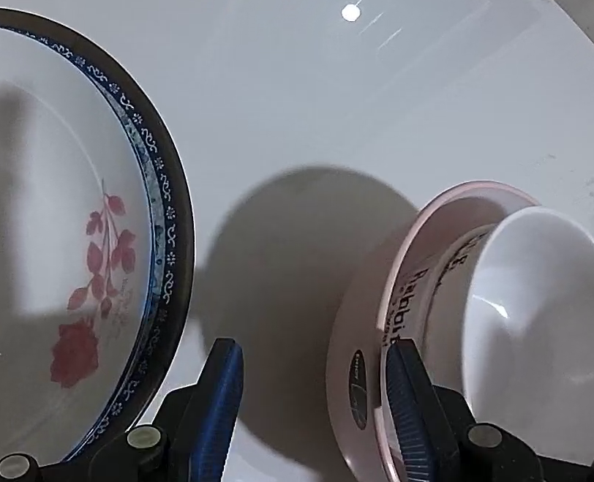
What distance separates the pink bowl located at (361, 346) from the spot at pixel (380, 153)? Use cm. 15.1 centimeters
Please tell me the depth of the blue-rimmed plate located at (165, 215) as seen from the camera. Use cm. 16.3 centimeters
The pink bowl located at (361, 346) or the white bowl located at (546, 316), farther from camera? the white bowl
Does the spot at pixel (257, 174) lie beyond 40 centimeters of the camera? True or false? false
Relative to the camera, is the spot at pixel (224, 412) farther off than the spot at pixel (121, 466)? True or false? true
